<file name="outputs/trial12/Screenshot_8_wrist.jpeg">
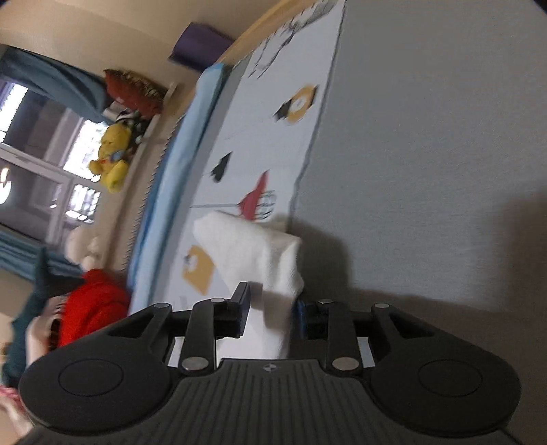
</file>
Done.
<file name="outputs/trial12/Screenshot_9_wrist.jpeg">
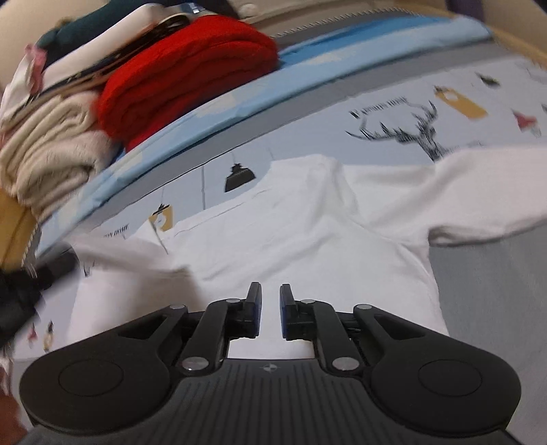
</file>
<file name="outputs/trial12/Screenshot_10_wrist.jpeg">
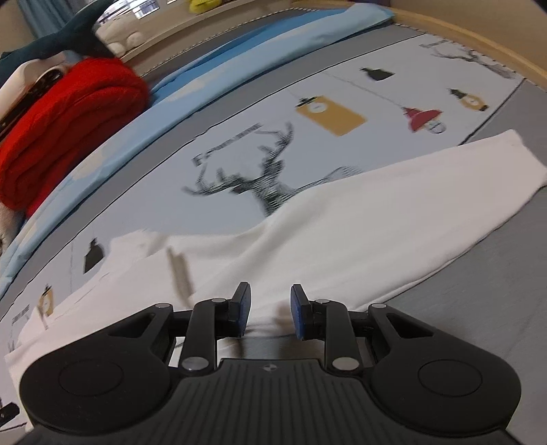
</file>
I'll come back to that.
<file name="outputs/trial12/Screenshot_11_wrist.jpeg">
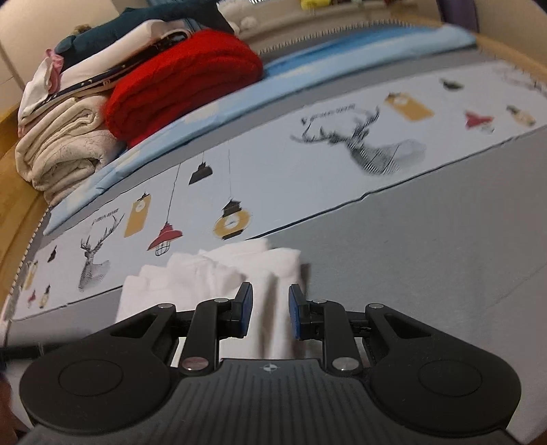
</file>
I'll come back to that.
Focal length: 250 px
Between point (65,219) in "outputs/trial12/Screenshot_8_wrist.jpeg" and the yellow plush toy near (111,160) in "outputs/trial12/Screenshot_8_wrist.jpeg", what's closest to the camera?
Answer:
the yellow plush toy near (111,160) in "outputs/trial12/Screenshot_8_wrist.jpeg"
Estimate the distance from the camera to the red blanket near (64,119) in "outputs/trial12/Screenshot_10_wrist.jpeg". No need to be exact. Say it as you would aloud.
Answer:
four hundred sixty-three millimetres
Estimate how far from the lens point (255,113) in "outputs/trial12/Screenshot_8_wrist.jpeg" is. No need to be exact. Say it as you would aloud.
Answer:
three hundred sixty-two millimetres
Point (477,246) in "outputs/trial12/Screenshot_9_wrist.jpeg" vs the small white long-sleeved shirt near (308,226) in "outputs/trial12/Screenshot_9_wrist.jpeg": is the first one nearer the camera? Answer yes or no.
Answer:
yes
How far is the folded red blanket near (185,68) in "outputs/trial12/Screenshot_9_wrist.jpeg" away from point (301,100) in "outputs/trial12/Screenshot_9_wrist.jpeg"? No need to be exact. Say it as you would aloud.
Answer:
three hundred forty-eight millimetres
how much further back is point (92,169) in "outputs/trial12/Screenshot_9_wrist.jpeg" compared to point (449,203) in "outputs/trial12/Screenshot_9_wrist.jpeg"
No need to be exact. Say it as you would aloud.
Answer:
four hundred thirty-eight millimetres
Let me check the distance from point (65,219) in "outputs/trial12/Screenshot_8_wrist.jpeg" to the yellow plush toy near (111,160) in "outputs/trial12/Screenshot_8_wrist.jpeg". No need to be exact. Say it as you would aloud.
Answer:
one thousand millimetres
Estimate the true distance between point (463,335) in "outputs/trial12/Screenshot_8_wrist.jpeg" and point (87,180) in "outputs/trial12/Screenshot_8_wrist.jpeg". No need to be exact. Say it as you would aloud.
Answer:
two thousand three hundred three millimetres
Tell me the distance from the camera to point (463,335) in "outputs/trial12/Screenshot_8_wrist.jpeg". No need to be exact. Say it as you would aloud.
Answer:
eighty millimetres
